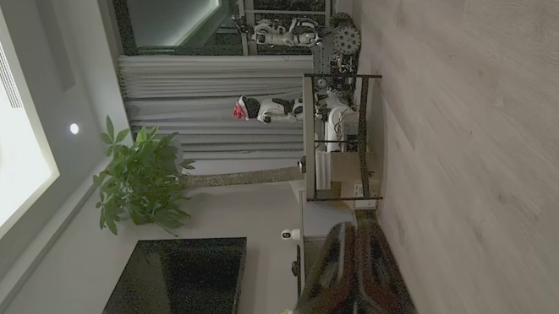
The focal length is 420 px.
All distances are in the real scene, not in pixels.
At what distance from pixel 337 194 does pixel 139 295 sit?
1.42 metres

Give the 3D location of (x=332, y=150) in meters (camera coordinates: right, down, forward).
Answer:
(0.365, -0.039, 2.851)

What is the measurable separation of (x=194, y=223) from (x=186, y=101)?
1304mm

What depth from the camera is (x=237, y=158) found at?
13.929 feet

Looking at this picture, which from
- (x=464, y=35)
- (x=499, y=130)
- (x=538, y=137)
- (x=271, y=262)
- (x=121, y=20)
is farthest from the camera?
(x=121, y=20)

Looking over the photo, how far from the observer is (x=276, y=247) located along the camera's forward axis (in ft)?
9.81

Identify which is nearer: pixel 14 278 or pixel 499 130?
pixel 499 130

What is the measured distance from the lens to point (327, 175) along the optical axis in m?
2.68

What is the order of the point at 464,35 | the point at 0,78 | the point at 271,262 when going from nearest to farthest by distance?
the point at 464,35, the point at 271,262, the point at 0,78

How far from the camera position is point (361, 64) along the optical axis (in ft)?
10.46

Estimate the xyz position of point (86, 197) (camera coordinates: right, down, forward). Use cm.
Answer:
(-165.9, 36.0, 403.1)

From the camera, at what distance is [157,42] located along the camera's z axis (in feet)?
14.11

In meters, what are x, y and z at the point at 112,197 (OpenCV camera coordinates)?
(-1.337, 0.336, 3.735)

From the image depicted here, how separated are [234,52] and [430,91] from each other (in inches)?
116.66

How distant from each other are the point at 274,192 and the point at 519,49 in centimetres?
284.3

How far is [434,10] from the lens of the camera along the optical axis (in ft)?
4.80

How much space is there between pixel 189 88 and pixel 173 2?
0.79m

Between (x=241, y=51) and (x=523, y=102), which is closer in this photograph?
(x=523, y=102)

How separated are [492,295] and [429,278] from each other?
597 millimetres

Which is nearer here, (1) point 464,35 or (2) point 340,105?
(1) point 464,35

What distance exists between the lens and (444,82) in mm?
1371

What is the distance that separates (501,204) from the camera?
98.0 centimetres

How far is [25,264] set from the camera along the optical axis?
327.0 centimetres
